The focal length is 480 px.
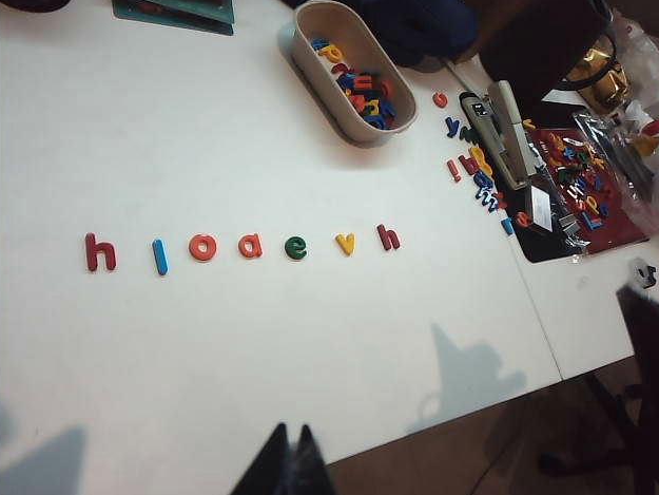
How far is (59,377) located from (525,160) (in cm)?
62.0

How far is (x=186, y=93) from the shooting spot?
0.506 m

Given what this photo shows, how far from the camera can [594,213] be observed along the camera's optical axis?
0.775 m

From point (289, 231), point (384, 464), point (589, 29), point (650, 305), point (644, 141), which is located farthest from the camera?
point (384, 464)

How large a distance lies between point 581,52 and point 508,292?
403 mm

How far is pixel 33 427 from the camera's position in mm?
339

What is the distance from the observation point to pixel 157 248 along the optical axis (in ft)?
1.396

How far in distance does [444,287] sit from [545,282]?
19.0 centimetres

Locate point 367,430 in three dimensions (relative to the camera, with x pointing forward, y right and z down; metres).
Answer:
(0.455, 0.036, 0.174)

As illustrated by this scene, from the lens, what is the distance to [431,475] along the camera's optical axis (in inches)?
47.36

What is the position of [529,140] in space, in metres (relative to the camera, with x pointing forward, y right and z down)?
(0.767, 0.322, -0.171)

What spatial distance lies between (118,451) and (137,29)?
41.0 centimetres

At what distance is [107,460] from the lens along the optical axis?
35.1 cm

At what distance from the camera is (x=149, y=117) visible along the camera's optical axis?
0.475 metres

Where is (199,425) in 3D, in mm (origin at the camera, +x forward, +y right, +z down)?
(389, -104, 144)

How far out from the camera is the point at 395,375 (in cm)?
49.3

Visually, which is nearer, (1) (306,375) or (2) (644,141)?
(1) (306,375)

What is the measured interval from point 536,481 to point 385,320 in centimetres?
114.3

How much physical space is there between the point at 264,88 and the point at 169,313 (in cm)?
29.0

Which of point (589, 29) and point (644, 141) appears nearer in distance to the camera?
point (589, 29)

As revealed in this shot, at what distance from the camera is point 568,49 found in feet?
2.376

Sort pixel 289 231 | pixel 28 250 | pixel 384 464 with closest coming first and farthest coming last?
1. pixel 28 250
2. pixel 289 231
3. pixel 384 464

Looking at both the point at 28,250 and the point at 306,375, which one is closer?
the point at 28,250
